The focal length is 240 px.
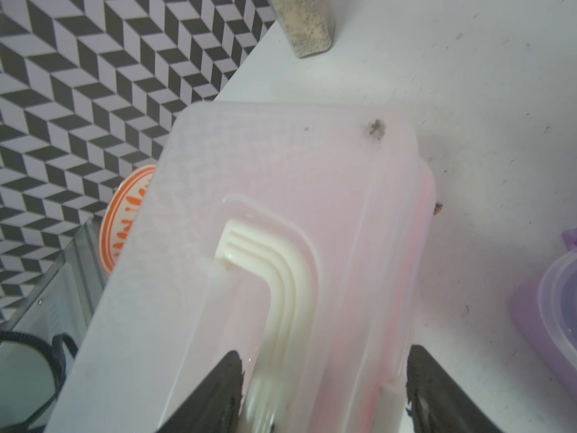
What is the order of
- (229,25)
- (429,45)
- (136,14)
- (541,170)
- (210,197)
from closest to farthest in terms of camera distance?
(210,197) < (541,170) < (429,45) < (136,14) < (229,25)

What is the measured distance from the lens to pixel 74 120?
38.4 centimetres

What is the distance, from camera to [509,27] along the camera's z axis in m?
0.258

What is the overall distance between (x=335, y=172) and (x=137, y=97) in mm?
439

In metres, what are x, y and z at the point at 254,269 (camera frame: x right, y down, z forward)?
(-0.014, 0.022, 0.105)

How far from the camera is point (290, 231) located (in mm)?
105

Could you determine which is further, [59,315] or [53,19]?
[59,315]

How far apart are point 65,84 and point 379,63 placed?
0.439 meters

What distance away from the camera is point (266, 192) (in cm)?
11.7

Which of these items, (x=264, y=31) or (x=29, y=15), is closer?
(x=29, y=15)

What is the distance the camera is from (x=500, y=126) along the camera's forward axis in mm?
226

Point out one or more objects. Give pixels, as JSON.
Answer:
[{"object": "orange-and-white disc", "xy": [126, 217]}]

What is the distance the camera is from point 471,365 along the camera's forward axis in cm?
17.8

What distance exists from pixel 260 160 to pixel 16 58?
0.408 m

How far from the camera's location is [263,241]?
104mm

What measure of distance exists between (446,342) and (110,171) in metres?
0.544

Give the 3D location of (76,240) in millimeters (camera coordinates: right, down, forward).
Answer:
(-396, 42, 470)

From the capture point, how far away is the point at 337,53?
38.3 cm
